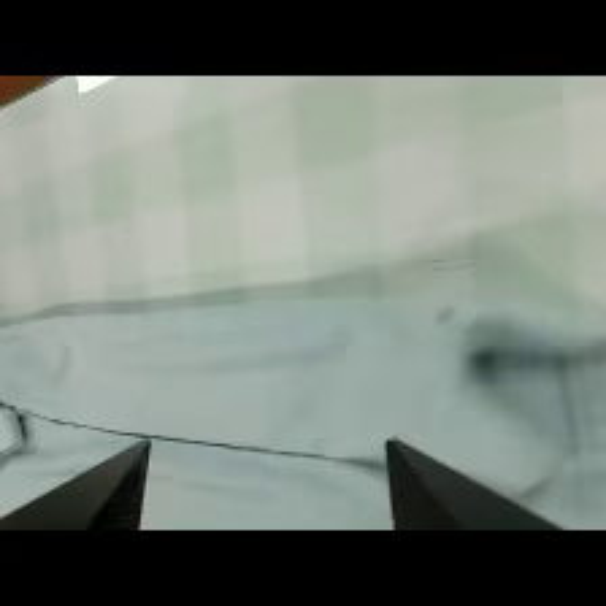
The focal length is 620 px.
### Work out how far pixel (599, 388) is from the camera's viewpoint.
about 23.3 centimeters

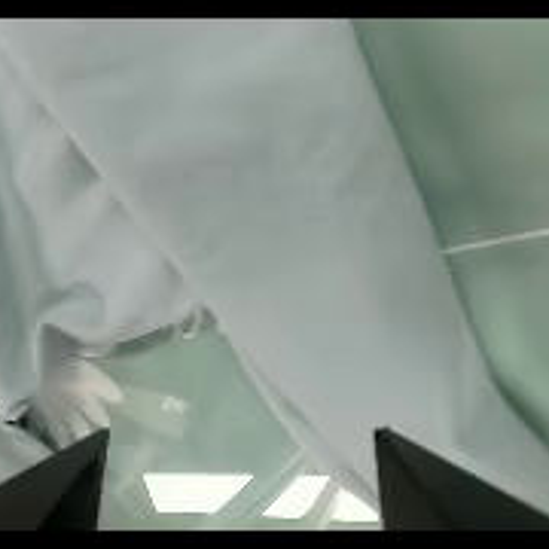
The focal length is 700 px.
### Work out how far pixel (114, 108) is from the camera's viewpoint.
about 25.5 centimeters

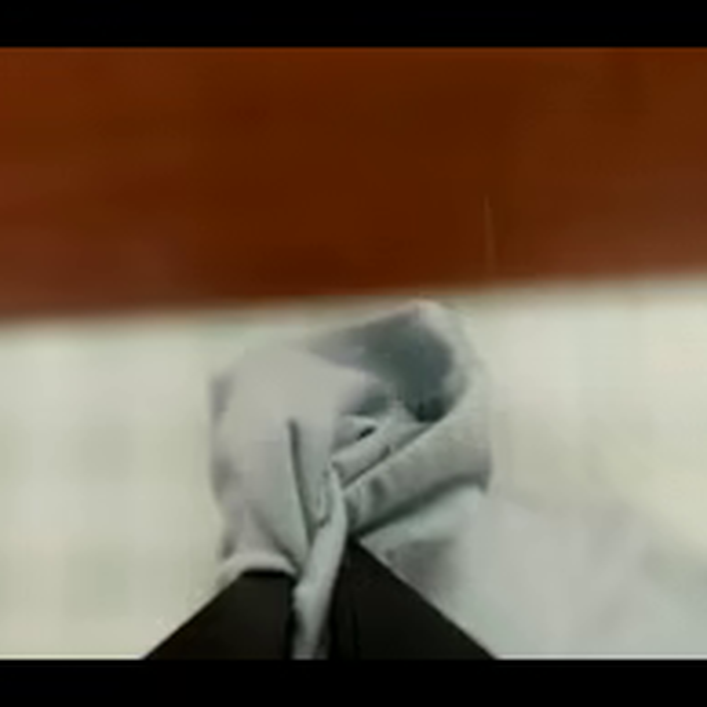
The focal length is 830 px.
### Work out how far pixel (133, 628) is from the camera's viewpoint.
about 47.7 centimeters

